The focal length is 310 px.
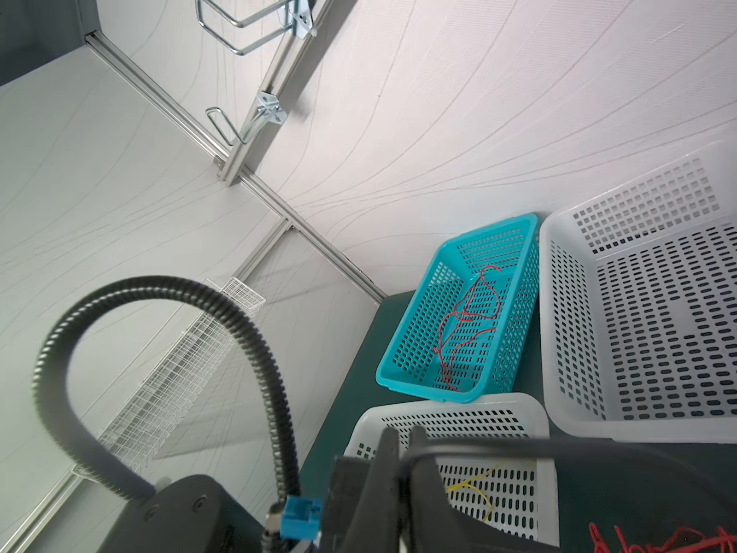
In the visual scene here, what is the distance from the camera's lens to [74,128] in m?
0.750

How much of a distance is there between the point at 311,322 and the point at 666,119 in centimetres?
86.1

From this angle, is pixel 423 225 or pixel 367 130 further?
pixel 423 225

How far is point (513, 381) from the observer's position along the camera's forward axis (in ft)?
1.546

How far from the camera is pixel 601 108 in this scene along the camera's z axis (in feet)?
1.253

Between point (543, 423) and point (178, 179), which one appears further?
point (178, 179)

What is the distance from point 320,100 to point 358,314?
60.9cm

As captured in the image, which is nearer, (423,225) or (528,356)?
(528,356)

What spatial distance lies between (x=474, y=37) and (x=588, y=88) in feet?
0.544

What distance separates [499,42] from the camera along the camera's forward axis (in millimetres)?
386

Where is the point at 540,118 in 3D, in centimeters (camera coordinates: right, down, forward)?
(25.8, -22.2, 42.9)

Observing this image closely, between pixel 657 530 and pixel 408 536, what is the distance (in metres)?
0.394

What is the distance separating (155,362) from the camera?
0.742 meters

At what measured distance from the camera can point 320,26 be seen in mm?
476

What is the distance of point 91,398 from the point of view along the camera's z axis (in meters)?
0.686

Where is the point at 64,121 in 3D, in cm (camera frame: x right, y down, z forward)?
(-64.9, -31.4, 74.3)

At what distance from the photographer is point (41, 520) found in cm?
62.7
